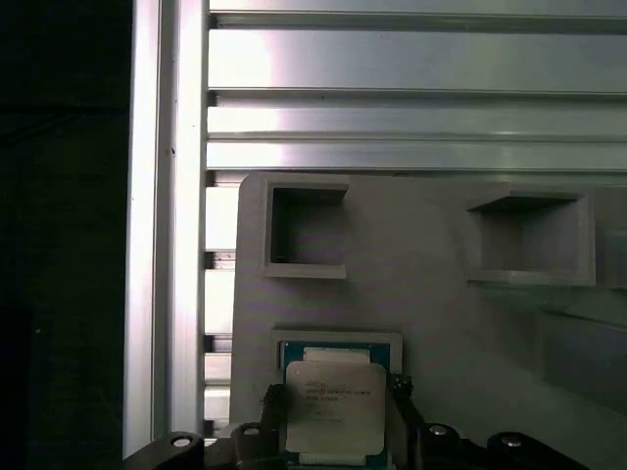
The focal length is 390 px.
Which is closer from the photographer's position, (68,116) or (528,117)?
(528,117)

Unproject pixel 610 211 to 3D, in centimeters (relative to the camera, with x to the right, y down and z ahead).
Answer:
(14.5, -1.4, 18.6)

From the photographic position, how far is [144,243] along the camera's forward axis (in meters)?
0.186

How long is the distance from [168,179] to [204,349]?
3.33 inches

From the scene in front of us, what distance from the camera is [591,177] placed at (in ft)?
0.632

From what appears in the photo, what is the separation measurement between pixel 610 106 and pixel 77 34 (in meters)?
1.237

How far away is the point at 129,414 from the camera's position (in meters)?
0.183

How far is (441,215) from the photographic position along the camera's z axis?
0.184 metres

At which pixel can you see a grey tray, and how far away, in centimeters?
[421,313], 18.1 centimeters

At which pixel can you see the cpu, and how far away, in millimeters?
(333, 409), 162 millimeters

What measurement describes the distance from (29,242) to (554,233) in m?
1.184

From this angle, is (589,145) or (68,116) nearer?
(589,145)

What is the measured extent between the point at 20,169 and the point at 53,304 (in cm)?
36.4

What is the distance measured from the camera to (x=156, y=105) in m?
0.189

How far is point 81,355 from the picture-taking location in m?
0.982

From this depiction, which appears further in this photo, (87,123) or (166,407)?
(87,123)

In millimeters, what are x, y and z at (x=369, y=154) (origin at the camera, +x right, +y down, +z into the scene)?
(28, -42, 191)

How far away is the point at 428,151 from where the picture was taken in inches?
7.54

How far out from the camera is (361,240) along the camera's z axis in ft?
0.601
